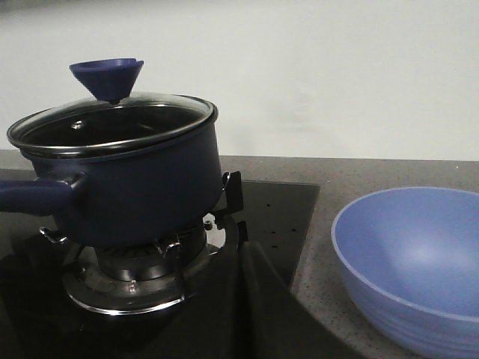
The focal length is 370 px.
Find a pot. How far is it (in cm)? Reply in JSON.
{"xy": [127, 166], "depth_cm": 26.7}
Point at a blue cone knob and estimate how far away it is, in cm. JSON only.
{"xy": [110, 78], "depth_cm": 30.2}
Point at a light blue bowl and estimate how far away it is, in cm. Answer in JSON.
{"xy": [406, 242], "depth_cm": 33.0}
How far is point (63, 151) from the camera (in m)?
0.26
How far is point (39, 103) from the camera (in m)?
0.71
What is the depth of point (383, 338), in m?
0.27
